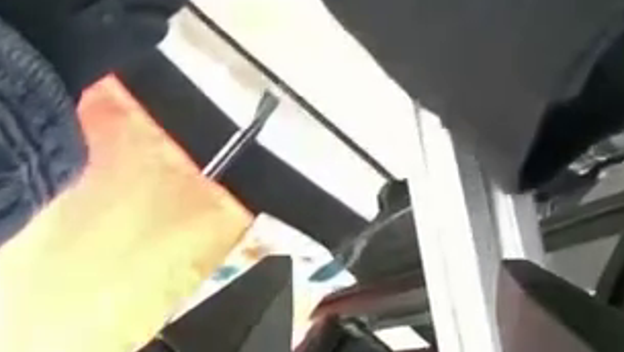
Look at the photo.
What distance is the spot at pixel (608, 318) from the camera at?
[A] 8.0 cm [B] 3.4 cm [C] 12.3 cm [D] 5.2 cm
A
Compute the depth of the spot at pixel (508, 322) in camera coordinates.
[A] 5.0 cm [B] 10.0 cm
B
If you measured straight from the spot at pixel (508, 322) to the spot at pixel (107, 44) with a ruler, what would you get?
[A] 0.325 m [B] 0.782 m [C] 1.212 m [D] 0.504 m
B
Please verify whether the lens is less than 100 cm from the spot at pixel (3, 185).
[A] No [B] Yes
B
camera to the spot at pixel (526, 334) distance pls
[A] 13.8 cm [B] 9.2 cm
B
